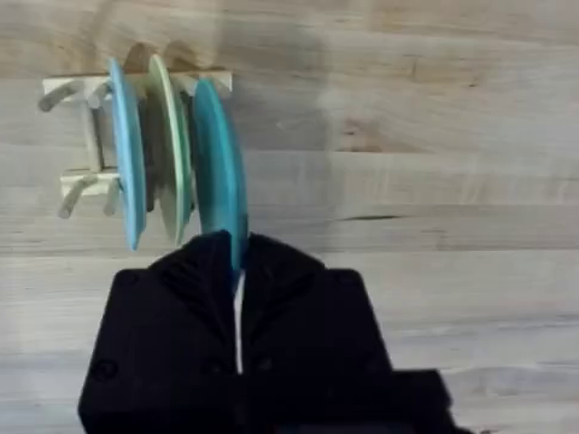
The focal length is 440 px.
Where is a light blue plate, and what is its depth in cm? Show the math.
Location: (127, 132)
Opposite edges: (120, 67), (138, 238)
Size in the image = √((138 - 120)² + (238 - 67)²) = 172 px
Physical size ≈ 9.2 cm
Depth = focal length × physical size / size in the image = 440 × 9.2 / 172 = 23.5 cm
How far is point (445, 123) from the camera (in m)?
0.359
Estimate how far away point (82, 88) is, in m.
0.295
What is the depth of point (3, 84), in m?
0.302
